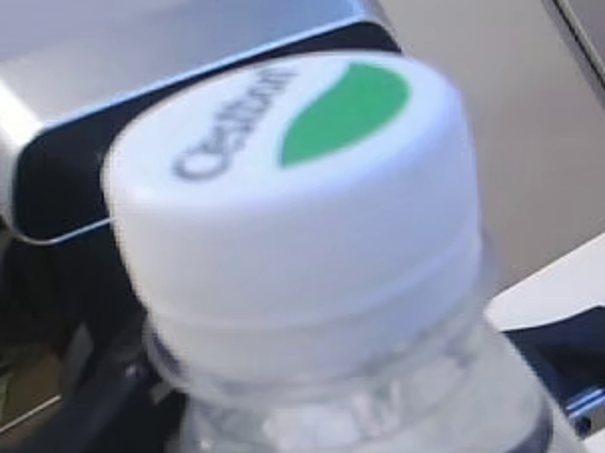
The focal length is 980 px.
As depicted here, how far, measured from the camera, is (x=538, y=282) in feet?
2.67

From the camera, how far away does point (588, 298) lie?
758mm

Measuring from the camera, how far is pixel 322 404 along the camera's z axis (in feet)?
0.33

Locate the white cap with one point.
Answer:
(290, 168)

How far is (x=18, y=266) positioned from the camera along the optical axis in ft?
1.03

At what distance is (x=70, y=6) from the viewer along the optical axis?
1.18 m

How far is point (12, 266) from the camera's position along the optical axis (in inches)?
12.36
